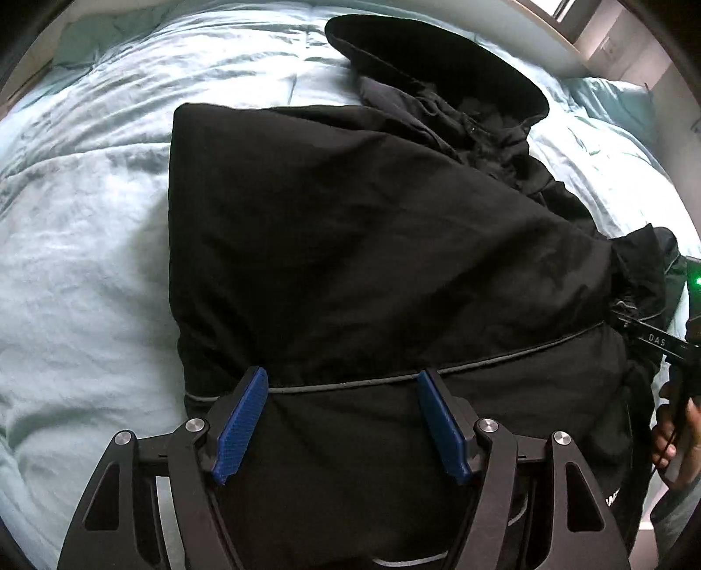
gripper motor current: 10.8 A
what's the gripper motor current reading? 10.8 A
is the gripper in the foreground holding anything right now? no, its blue-padded jaws are open with nothing clearly gripped between them.
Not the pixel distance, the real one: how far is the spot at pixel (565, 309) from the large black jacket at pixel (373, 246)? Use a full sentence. The actual distance between the spot at pixel (565, 309) and the large black jacket at pixel (373, 246) is close to 12.5 cm.
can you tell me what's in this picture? a black jacket-like garment with thin grey piping is spread on a bed with pale blue bedding, with gripper jaws in front and a hand holding another black device at the right.
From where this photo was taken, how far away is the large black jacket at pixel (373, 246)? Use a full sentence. Looking through the camera, the large black jacket at pixel (373, 246) is about 11.3 cm away.
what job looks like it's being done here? folding or arranging a garment
